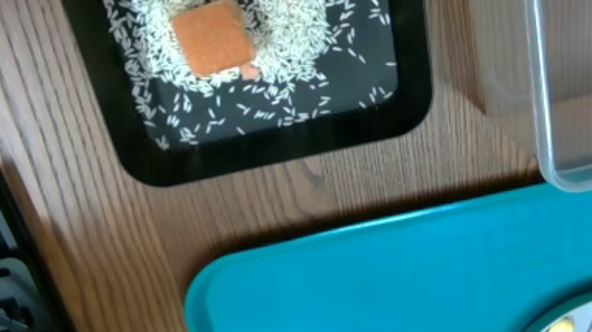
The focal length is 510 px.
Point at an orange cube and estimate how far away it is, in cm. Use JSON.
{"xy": [212, 33], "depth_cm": 28.1}
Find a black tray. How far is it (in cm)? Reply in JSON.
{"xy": [181, 165], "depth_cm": 32.5}
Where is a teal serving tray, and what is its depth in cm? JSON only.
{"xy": [359, 320], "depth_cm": 39.3}
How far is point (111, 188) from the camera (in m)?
0.34
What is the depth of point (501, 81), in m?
0.31
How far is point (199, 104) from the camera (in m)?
0.32
